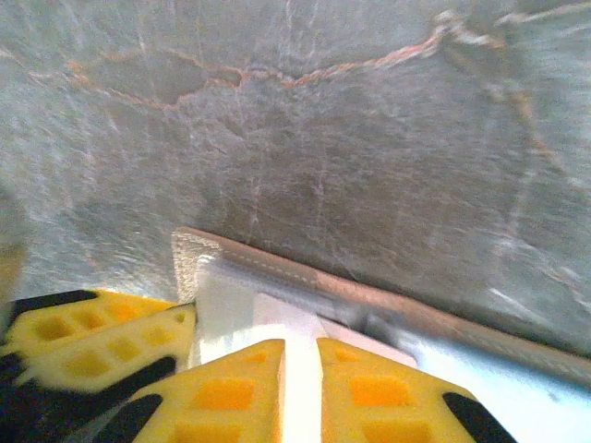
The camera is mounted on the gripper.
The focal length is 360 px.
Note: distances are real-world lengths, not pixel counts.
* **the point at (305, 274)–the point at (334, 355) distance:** 42 mm
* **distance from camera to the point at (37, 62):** 137 mm
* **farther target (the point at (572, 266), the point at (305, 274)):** The point at (305, 274)
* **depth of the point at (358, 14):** 84 mm
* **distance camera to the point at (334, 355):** 80 mm
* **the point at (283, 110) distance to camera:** 101 mm
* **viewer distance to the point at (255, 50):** 98 mm
